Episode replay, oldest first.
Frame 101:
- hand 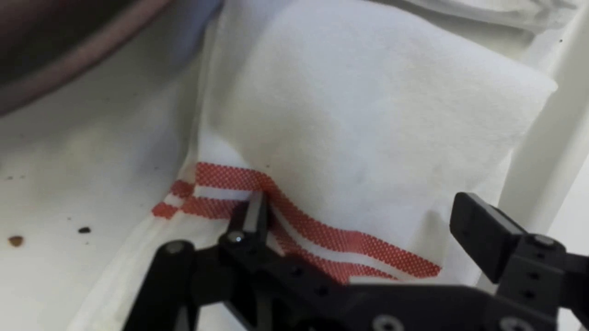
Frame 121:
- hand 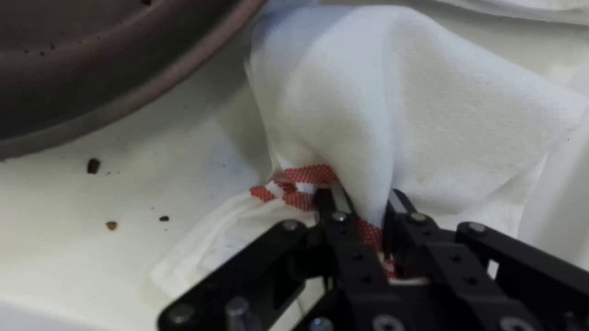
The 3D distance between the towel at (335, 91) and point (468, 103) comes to 6.0 cm.
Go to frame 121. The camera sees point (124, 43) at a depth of 15.7 cm.
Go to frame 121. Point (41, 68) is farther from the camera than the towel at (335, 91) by 2.3 cm.
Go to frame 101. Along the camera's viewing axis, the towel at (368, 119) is 14.5 cm out.
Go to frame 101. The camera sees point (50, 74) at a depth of 9.1 cm.
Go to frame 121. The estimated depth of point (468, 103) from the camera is 14.6 cm.
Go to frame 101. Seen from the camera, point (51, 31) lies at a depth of 12.7 cm.
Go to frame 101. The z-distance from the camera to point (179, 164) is 15.5 cm.
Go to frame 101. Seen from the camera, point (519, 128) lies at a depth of 15.2 cm.
